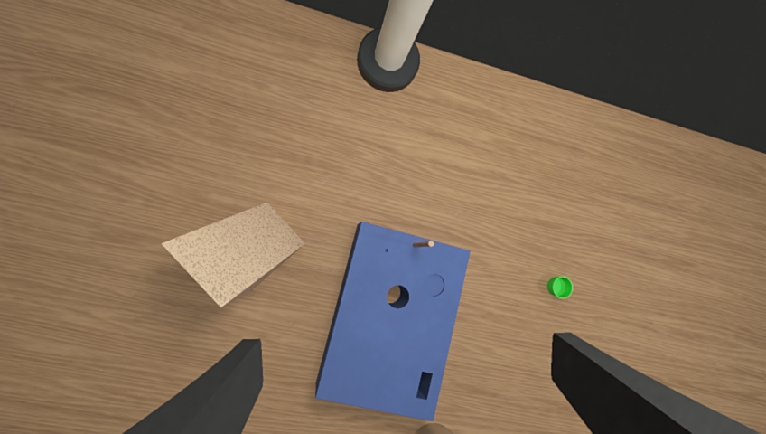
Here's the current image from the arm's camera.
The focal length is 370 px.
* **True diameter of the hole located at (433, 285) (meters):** 0.028
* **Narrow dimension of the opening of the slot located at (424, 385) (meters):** 0.014
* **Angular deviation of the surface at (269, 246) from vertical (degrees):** 28
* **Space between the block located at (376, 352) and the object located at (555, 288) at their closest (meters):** 0.148
